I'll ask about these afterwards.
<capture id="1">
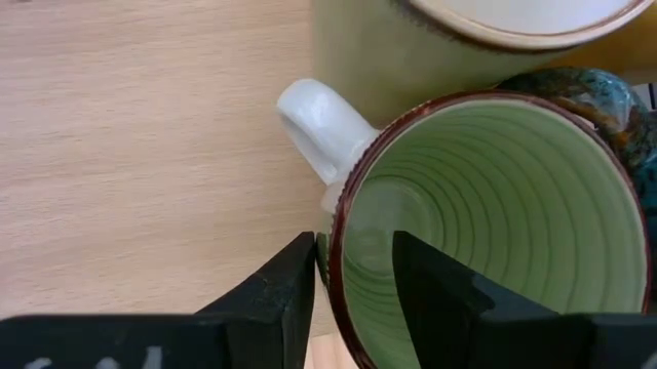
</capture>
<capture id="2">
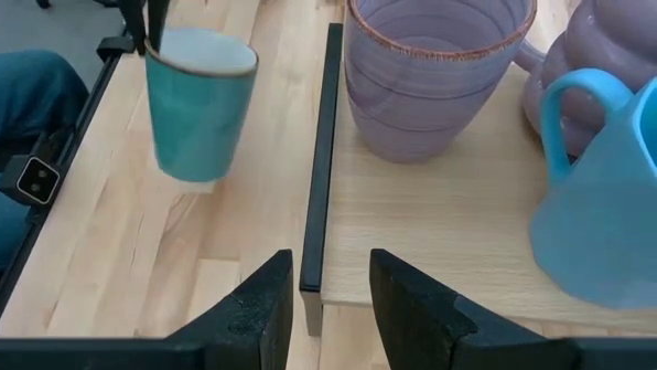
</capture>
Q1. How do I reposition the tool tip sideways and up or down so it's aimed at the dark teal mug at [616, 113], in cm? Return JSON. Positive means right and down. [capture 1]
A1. {"right_cm": 7.2, "down_cm": -4.2}

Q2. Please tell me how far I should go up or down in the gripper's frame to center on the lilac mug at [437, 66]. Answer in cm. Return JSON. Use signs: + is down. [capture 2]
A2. {"down_cm": -5.6}

